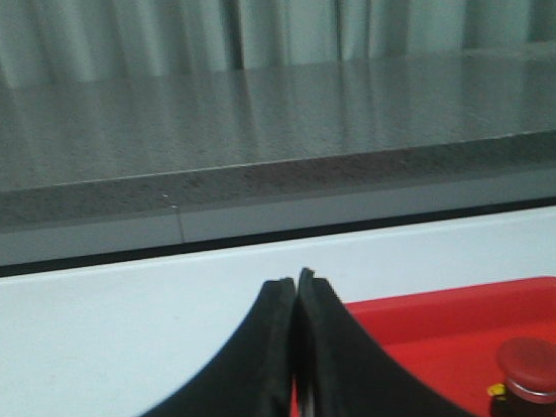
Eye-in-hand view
Input: how far is the point at column 145, row 317 from the point at column 490, row 114 in real life
In inches, please.
Output: 18.7
Input: Which one is more distant from the lens: the point at column 490, row 114 or the point at column 185, row 65?
Output: point at column 185, row 65
Input: What is the depth value of the point at column 145, row 317? In inches, please.
Output: 18.2
Input: Give me the range from the camera to the point at column 226, row 33. In inches, please.
Output: 41.3
Input: I need to know if the point at column 492, row 213 is closer than 32 in to the camera.
Output: yes
Input: So how much further back is the point at column 148, row 17 than the point at column 54, row 171, then? In inches, please.
Output: 18.1
